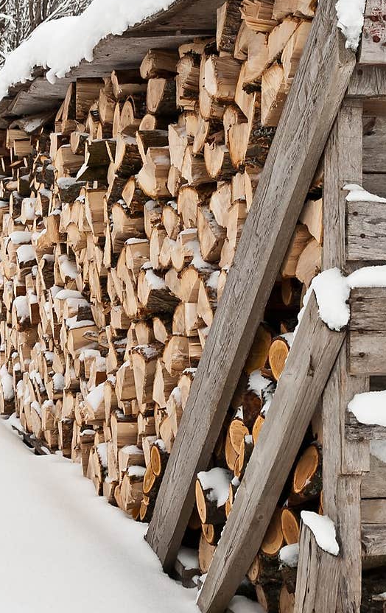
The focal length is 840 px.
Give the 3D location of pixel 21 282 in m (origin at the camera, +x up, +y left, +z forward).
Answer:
(0.13, 0.93, 4.55)

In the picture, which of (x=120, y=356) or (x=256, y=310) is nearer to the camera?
(x=256, y=310)

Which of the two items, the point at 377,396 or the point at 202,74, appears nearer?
the point at 377,396

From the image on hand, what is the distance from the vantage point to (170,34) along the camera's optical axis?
2509 mm

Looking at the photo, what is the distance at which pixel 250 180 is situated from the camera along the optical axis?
7.22ft

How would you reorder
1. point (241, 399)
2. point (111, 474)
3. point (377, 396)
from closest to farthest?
1. point (377, 396)
2. point (241, 399)
3. point (111, 474)

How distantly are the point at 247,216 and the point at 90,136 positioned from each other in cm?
138

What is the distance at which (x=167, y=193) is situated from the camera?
2787 millimetres

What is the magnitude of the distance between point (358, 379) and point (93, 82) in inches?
76.8

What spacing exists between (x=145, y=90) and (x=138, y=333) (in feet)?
2.80

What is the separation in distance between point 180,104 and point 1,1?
7547 mm

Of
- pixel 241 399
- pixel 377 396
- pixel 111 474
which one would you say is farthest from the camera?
pixel 111 474

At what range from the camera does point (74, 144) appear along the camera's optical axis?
360 centimetres

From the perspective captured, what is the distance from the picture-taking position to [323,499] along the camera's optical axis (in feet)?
6.23

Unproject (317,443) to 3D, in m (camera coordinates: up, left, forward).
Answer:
(-0.32, -0.29, 2.00)

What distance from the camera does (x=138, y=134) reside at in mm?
2851

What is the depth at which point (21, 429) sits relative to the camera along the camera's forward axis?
4.59 metres

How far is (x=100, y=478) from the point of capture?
3.40 metres

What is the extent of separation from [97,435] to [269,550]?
1.44 metres

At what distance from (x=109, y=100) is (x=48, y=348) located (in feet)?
4.96

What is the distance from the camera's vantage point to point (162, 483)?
268 centimetres

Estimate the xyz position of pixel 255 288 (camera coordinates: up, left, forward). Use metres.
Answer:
(0.05, -0.15, 2.10)

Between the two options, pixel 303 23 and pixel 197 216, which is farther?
pixel 197 216
